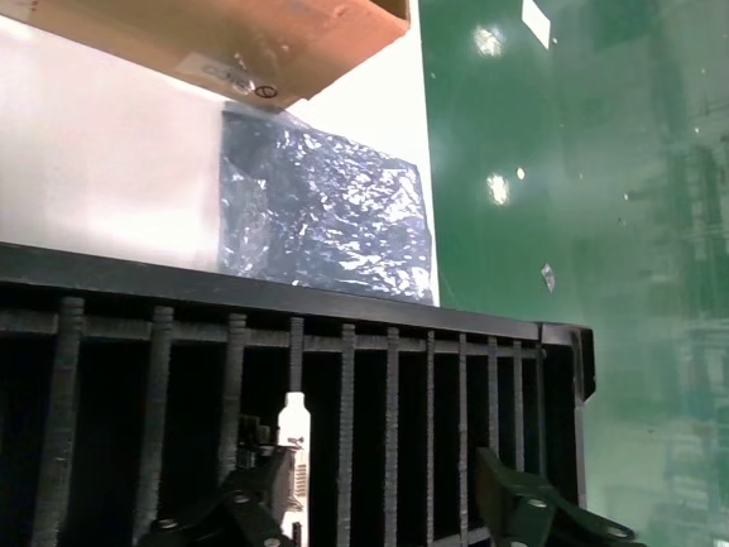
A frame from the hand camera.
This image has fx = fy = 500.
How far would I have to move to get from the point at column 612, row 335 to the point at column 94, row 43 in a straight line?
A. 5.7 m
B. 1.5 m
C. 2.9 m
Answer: C.
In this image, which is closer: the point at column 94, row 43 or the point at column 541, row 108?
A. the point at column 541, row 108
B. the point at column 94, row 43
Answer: B.
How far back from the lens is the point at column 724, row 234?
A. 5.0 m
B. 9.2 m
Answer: A.
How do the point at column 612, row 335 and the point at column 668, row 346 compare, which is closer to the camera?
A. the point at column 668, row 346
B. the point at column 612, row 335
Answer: B.
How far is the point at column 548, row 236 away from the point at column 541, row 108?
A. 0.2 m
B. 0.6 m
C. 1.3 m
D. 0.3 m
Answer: B.
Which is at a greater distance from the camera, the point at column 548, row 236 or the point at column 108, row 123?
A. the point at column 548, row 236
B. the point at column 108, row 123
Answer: A.
